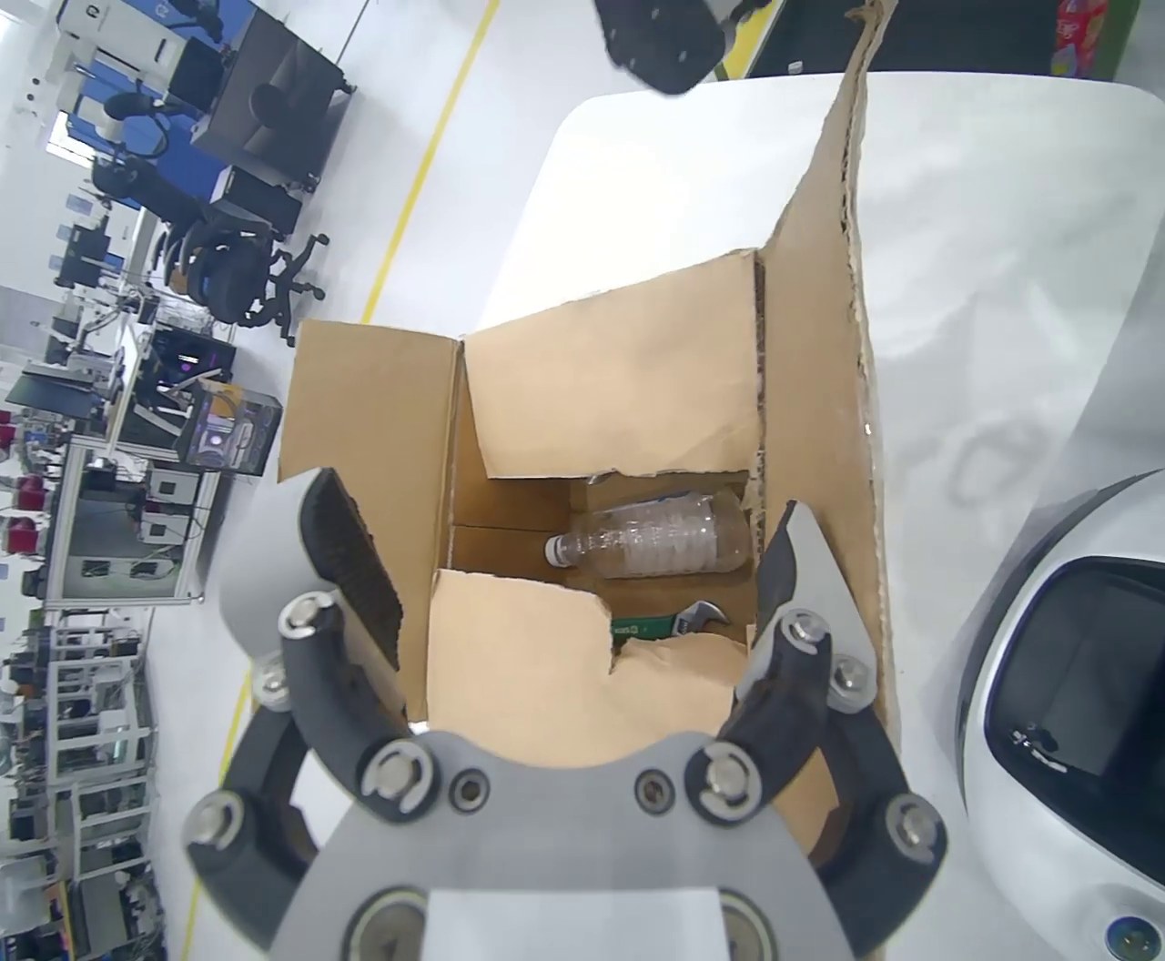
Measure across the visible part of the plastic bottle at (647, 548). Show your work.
Real size ≈ 6.6 cm
Edges: (644, 501), (650, 578)
Size in pixels = √((650 - 644)² + (578 - 501)²) = 77 px
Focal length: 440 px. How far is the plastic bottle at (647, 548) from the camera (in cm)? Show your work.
Distance from the camera = focal length · real size / size in pixels = 440 · 6.6 / 77 = 37.7 cm
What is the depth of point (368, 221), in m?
2.342
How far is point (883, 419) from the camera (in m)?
0.316
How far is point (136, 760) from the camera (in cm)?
336.6
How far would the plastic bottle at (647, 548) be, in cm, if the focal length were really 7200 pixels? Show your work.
Distance from the camera = focal length · real size / size in pixels = 7200 · 6.6 / 77 = 617.1 cm
